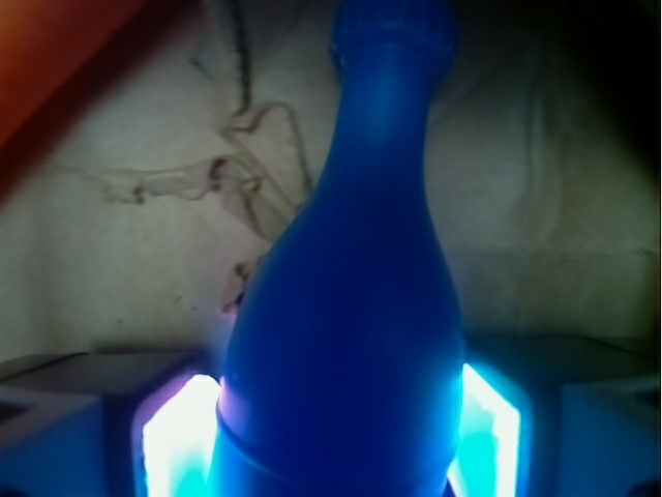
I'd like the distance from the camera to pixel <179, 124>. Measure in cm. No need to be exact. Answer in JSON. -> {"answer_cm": 5}
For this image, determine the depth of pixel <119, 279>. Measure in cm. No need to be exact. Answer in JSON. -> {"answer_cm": 6}
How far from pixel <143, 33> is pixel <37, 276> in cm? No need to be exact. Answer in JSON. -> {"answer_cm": 4}
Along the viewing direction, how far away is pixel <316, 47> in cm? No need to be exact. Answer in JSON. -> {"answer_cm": 5}
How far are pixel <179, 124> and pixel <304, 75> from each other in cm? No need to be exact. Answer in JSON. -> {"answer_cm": 2}
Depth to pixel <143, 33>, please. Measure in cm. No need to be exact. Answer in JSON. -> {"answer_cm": 5}
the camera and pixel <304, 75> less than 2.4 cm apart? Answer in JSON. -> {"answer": false}
